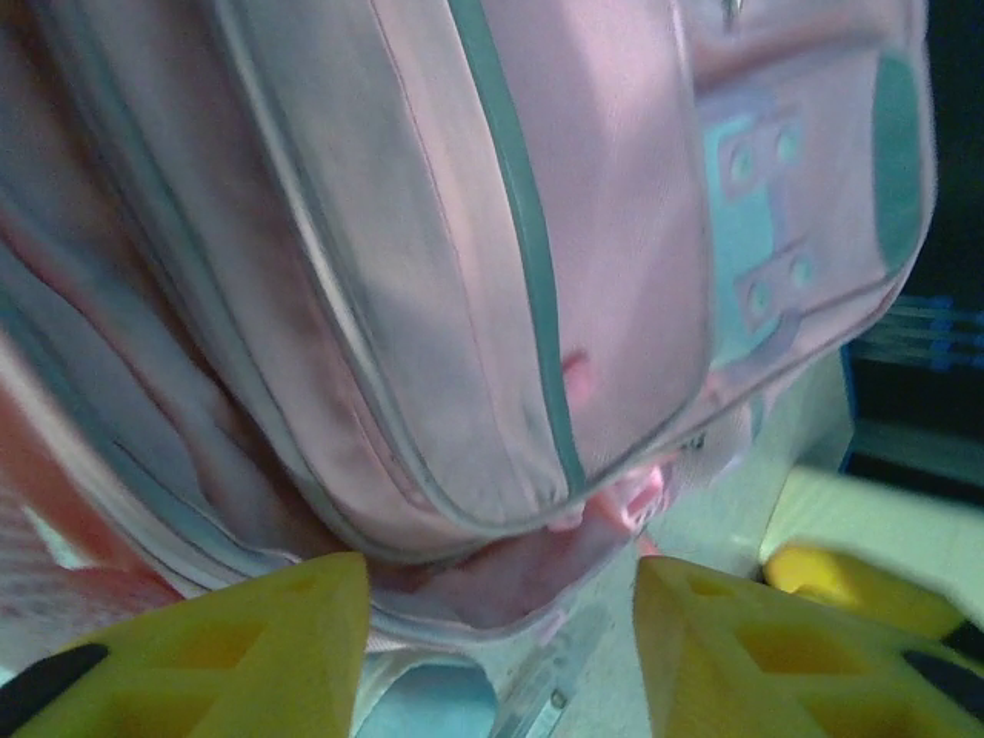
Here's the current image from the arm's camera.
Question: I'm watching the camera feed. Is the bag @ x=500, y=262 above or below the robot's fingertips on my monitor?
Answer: In the camera image, the bag @ x=500, y=262 is above the robot's fingertips.

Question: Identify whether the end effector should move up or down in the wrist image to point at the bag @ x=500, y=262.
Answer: From the wrist cam's viewpoint, getting the tool on the bag means going up.

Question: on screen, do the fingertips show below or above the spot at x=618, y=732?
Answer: In the camera image, the fingertips are above the spot at x=618, y=732.

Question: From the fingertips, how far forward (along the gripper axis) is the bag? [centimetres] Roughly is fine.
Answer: Along the gripper's pointing direction, the bag lies ahead of the fingertips by 8 cm.

